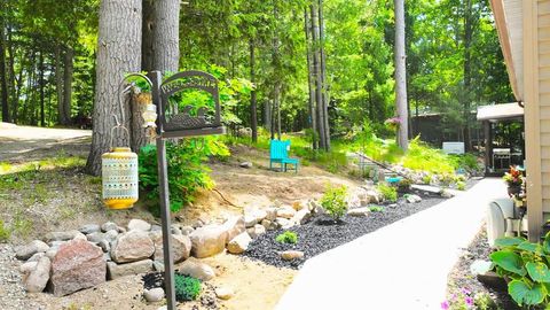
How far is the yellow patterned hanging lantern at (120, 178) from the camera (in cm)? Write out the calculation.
Endpoints: (120, 146), (120, 209)
Real size ≈ 31.1 cm
Apparent size = 209 − 146 = 63 px
Focal length ≈ 420 px
Distance from the camera = focal length × real size ÷ apparent size = 420 × 31.1 ÷ 63 = 207.3 cm
